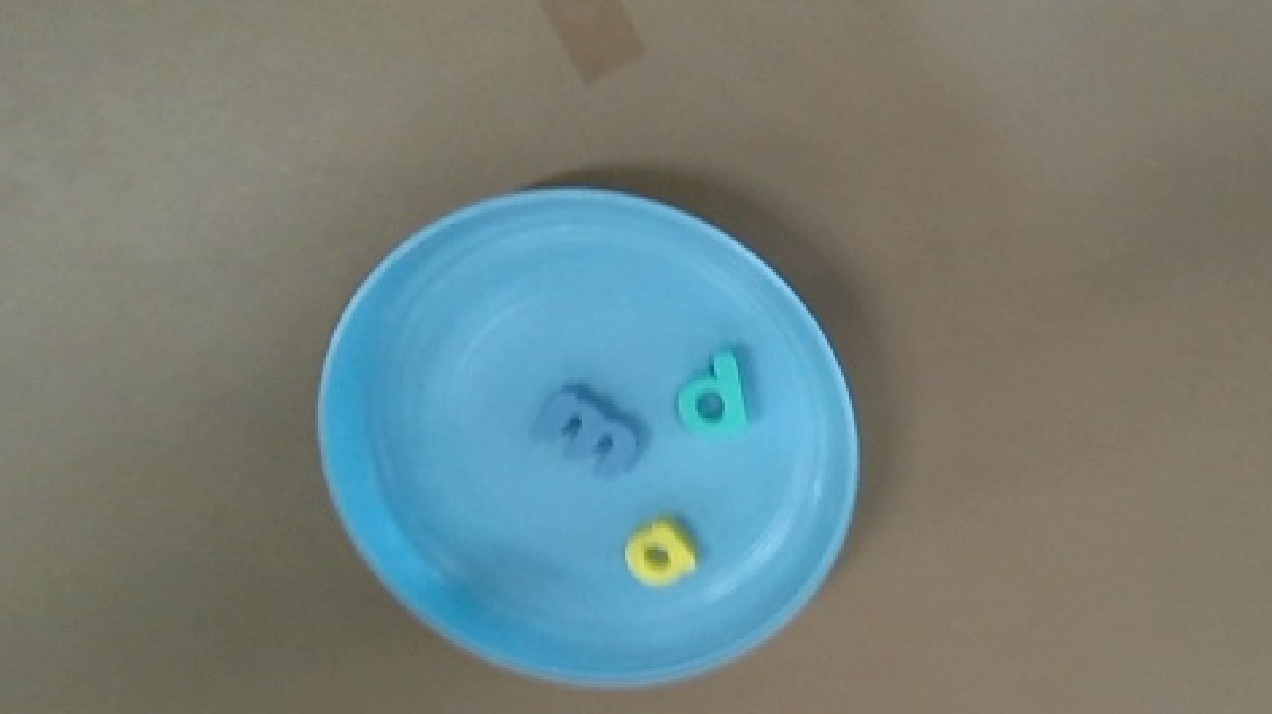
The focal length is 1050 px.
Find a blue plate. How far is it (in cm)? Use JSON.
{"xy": [545, 367], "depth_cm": 38.9}
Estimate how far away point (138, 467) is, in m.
0.419
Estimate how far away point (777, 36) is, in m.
0.342
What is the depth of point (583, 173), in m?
0.363
